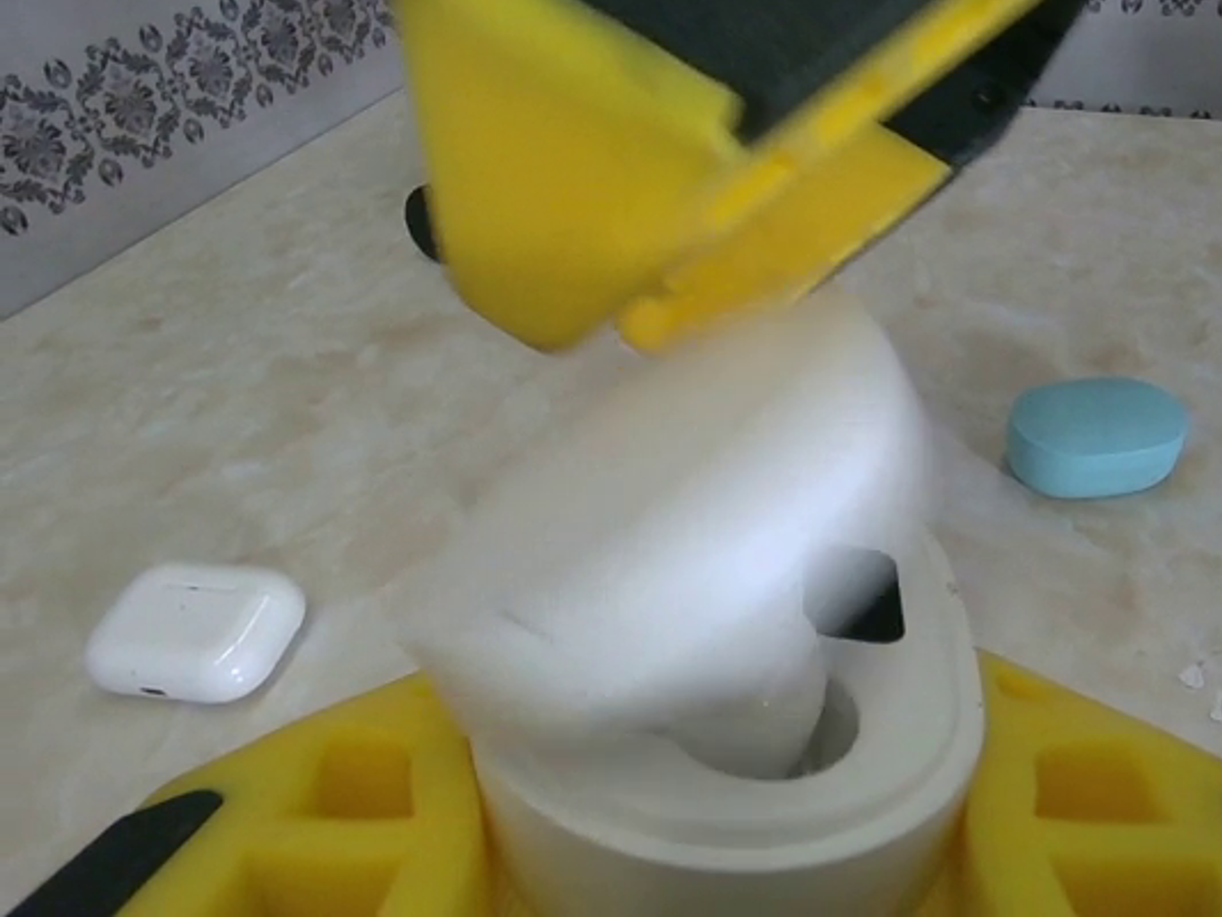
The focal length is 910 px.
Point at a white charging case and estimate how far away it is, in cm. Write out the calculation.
Position in the image: (191, 631)
Endpoints: (96, 627), (293, 638)
Span in pixels = √((293 - 96)² + (638 - 627)²) = 197 px
True span ≈ 5.8 cm
Depth = focal length × true span / span in pixels = 910 × 5.8 / 197 = 26.8 cm
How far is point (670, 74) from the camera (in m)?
0.067
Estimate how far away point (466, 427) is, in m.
0.367
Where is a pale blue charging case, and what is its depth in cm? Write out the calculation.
Position in the image: (1087, 436)
Endpoints: (1007, 439), (1184, 439)
Span in pixels = 1184 - 1007 = 177 px
True span ≈ 5.7 cm
Depth = focal length × true span / span in pixels = 910 × 5.7 / 177 = 29.3 cm
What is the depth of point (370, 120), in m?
0.655
